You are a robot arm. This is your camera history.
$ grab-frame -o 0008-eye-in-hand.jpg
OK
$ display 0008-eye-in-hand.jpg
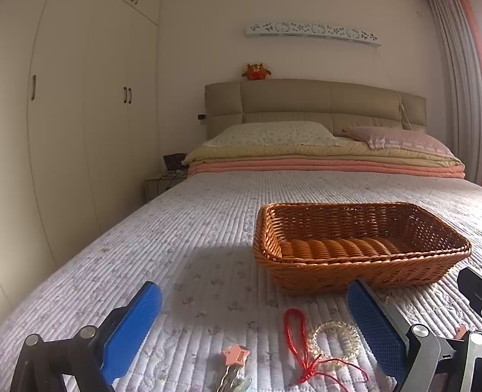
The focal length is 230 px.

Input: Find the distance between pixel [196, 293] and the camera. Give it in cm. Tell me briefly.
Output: Roughly 25.8 centimetres from the viewpoint.
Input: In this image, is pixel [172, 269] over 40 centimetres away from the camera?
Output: no
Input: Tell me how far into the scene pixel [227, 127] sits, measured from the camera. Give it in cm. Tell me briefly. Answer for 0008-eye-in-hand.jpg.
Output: Looks like 168.9 centimetres.
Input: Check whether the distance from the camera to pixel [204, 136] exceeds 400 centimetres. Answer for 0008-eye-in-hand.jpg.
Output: no
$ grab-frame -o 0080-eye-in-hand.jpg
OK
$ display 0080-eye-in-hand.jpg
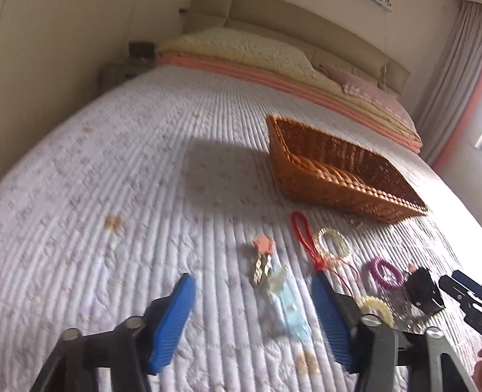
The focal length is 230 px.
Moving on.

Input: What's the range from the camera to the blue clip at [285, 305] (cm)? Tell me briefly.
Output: Approximately 17.9 centimetres.
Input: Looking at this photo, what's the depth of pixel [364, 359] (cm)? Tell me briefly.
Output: Depth: 5.1 centimetres.
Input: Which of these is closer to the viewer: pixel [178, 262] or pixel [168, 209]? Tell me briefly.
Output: Closer: pixel [178, 262]
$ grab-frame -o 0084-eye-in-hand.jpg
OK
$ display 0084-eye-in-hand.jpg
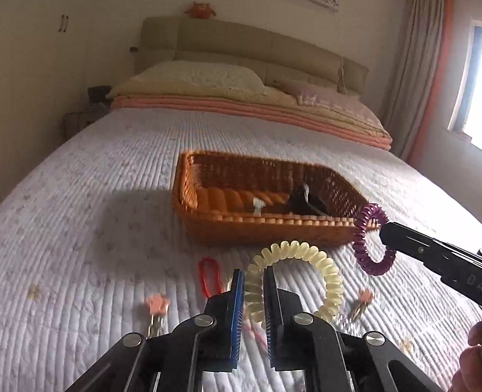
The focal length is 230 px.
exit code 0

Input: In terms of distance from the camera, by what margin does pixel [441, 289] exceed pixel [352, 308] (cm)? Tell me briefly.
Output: Around 3.6 centimetres deeper.
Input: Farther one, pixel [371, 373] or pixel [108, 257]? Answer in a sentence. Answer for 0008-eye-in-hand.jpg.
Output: Pixel [108, 257] is deeper.
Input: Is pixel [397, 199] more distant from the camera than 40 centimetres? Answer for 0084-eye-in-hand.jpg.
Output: yes
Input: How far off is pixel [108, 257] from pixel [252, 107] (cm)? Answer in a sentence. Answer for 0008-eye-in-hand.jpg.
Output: They're about 153.9 centimetres apart.
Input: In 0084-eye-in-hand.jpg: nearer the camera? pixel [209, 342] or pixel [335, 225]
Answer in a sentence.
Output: Pretty sure it's pixel [209, 342].
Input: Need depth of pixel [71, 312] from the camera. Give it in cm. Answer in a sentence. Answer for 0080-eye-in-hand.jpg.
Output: Pixel [71, 312] sits about 12.0 centimetres away.
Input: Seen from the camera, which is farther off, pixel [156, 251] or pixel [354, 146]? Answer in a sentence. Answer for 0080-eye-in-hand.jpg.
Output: That's pixel [354, 146].
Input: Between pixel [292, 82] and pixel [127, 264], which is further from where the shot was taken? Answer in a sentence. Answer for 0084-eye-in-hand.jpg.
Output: Pixel [292, 82] sits farther back.
